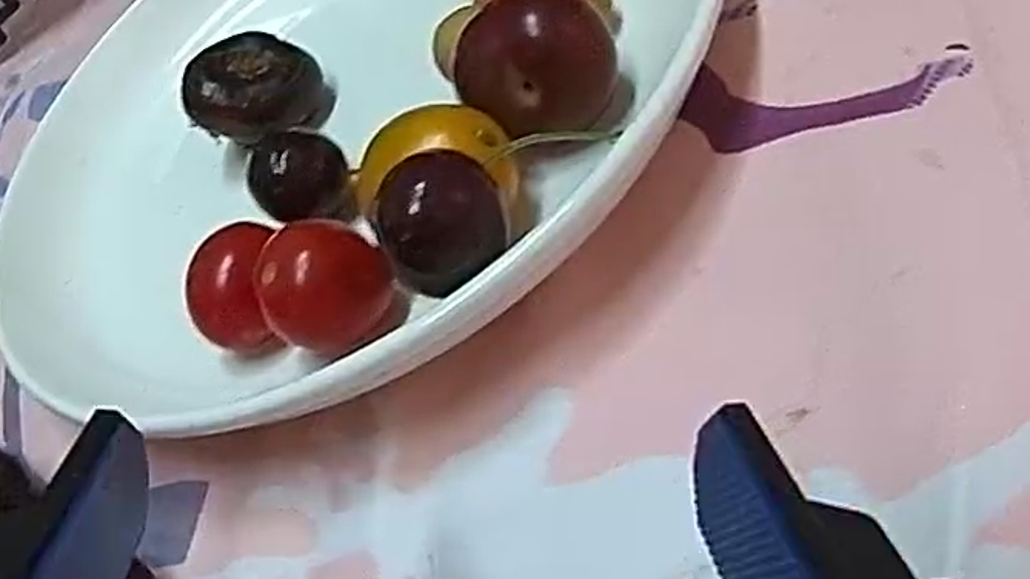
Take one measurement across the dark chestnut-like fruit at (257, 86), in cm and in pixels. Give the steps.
True span ≈ 4.6 cm
Edge pixels: (184, 105), (322, 70)
Span in pixels = √((322 − 184)² + (105 − 70)²) = 142 px
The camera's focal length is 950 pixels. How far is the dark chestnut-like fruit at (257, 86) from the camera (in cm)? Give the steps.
Distance = focal length × true span ÷ span in pixels = 950 × 4.6 ÷ 142 = 30.8 cm
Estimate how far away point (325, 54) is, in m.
0.330
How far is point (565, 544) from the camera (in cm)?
17.4
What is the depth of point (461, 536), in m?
0.187
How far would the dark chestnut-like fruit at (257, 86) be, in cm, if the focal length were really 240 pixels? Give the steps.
Distance = focal length × true span ÷ span in pixels = 240 × 4.6 ÷ 142 = 7.8 cm
